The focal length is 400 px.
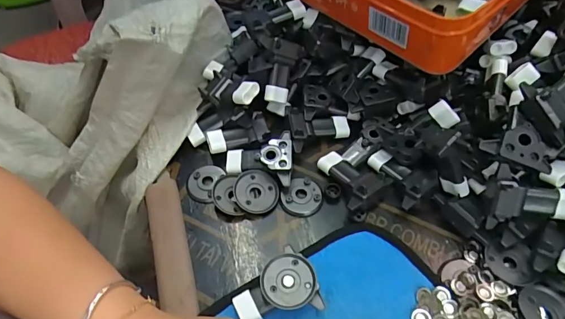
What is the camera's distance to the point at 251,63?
0.420 metres

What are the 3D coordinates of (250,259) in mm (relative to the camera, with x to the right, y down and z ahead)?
(-28, 88, 349)

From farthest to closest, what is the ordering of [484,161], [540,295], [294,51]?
1. [294,51]
2. [484,161]
3. [540,295]

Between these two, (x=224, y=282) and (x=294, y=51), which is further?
(x=294, y=51)

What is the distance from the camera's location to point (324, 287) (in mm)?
334

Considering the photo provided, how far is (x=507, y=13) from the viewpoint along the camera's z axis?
37.9cm

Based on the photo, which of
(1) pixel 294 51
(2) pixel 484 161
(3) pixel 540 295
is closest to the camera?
(3) pixel 540 295

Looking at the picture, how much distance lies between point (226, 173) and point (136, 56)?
13.6cm

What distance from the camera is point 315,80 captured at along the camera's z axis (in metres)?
0.433

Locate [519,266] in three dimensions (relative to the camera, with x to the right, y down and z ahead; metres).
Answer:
(0.199, 0.089, 0.336)

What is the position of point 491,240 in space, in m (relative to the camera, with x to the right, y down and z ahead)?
(0.181, 0.070, 0.347)

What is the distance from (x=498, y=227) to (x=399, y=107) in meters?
0.145

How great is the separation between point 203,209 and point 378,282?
17.1 cm

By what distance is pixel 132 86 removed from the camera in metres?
0.370

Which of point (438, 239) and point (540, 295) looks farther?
point (438, 239)

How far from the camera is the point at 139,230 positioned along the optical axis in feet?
1.378

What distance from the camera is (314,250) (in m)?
0.350

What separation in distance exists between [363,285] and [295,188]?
10.9 centimetres

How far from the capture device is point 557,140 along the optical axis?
32.9cm

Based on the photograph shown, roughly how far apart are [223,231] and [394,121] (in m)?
0.207

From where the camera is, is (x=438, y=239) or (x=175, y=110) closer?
(x=438, y=239)

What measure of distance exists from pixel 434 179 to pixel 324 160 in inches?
4.06

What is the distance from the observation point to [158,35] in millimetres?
345
